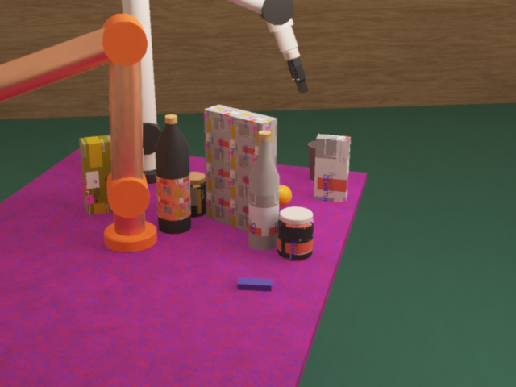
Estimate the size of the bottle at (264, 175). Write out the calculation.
Physical span ≈ 30.8 cm
Endpoints: (263, 250), (265, 131)
Apparent span = sqrt((265 - 263)^2 + (250 - 131)^2) = 119 px
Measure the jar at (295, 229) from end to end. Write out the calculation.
Physical span ≈ 13.1 cm
Endpoints: (295, 207), (295, 260)
Apparent span = 260 - 207 = 53 px
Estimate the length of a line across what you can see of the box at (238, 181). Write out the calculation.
Physical span ≈ 31.9 cm
Endpoints: (238, 228), (240, 109)
Apparent span = sqrt((240 - 238)^2 + (228 - 109)^2) = 119 px
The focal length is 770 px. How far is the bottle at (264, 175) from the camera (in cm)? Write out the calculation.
Distance from the camera = focal length * physical span / apparent span = 770 * 30.8 / 119 = 199.3 cm
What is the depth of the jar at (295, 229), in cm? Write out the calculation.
Distance from the camera = focal length * physical span / apparent span = 770 * 13.1 / 53 = 190.3 cm
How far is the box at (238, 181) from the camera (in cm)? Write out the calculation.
Distance from the camera = focal length * physical span / apparent span = 770 * 31.9 / 119 = 206.4 cm
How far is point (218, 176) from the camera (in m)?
2.07
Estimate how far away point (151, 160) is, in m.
2.38
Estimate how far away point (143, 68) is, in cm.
226.4
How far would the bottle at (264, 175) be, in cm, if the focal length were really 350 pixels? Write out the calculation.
Distance from the camera = focal length * physical span / apparent span = 350 * 30.8 / 119 = 90.6 cm
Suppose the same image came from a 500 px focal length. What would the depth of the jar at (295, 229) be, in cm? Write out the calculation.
Distance from the camera = focal length * physical span / apparent span = 500 * 13.1 / 53 = 123.6 cm
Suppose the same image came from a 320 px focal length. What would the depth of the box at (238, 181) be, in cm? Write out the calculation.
Distance from the camera = focal length * physical span / apparent span = 320 * 31.9 / 119 = 85.8 cm
